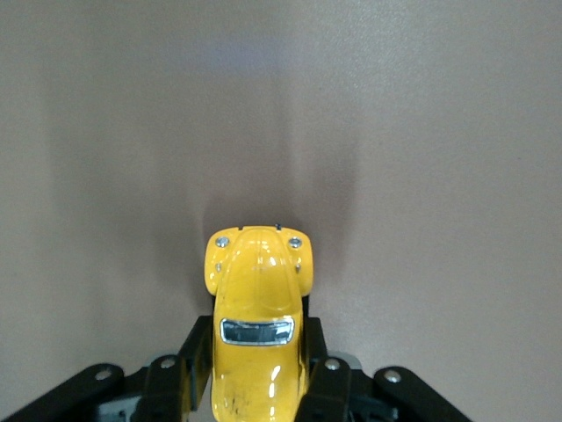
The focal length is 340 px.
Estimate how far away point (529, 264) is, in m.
0.16
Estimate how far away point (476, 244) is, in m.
0.15
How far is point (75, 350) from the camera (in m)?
0.17
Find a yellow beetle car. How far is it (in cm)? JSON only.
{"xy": [258, 265], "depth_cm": 13.3}
